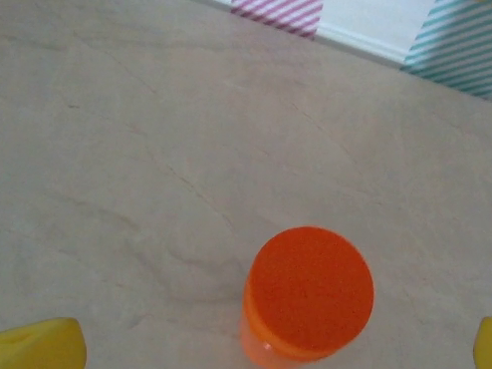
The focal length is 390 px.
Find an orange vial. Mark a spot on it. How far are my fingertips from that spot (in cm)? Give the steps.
Where the fingertips would meet: pixel (279, 339), depth: about 9.3 cm
Orange vial: pixel (309, 294), depth: about 15.1 cm
Forward = object depth - fingertip depth = 15.1 - 9.3 = 5.8 cm
Right of the fingertips: about 1.2 cm
Down from the fingertips: about 0.5 cm
Distance = sqrt(forward^2 + right^2 + down^2) = sqrt(5.8^2 + 1.2^2 + 0.5^2) = 5.9 cm
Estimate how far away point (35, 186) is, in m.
0.274
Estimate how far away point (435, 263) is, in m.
0.282
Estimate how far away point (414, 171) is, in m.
0.317
